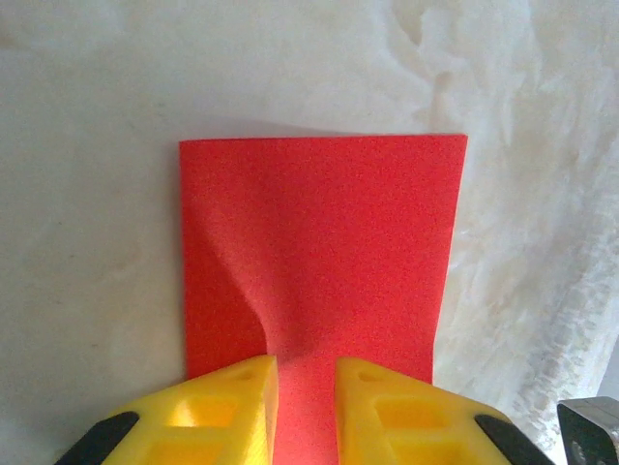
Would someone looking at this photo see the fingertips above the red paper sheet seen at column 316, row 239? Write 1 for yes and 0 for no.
0
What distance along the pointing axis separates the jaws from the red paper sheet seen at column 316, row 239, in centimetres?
roughly 1.2 cm
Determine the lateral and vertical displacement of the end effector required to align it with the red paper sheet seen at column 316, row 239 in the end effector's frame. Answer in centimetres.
0.2 cm to the right / 3.1 cm up
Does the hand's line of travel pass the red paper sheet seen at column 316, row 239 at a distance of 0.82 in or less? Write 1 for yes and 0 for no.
0
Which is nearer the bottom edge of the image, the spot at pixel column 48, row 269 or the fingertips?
the fingertips
